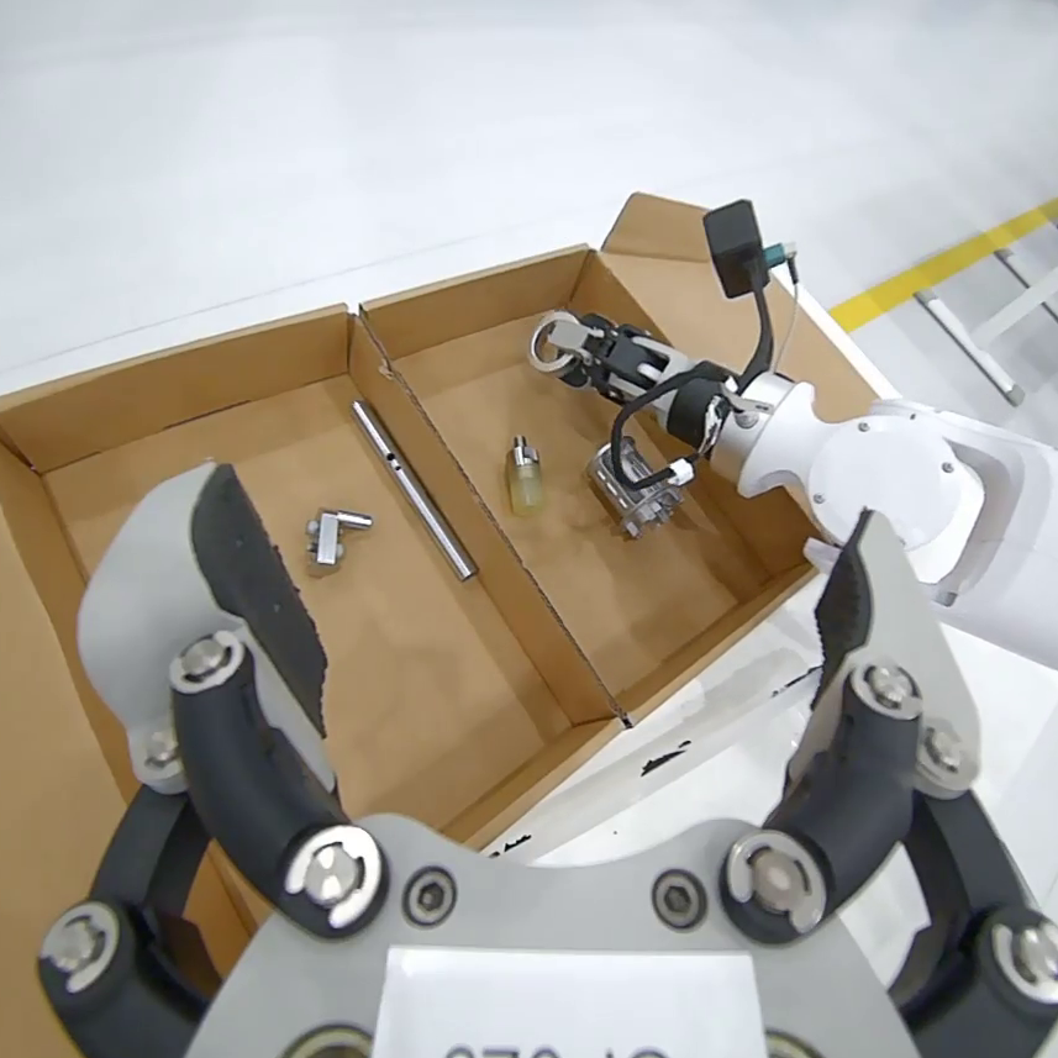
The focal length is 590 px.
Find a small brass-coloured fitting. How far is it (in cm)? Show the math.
Position in the image: (525, 477)
Opposite edges: (521, 436), (525, 511)
Apparent span = √((525 − 521)² + (511 − 436)²) = 75 px
True span ≈ 5.7 cm
Distance from the camera = focal length × true span ÷ apparent span = 590 × 5.7 ÷ 75 = 44.8 cm
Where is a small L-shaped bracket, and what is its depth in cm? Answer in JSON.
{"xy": [335, 536], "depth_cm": 36.3}
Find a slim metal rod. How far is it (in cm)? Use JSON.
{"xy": [414, 490], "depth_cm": 40.6}
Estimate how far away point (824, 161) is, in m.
2.21
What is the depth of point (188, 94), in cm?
140.9
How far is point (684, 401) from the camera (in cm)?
38.1
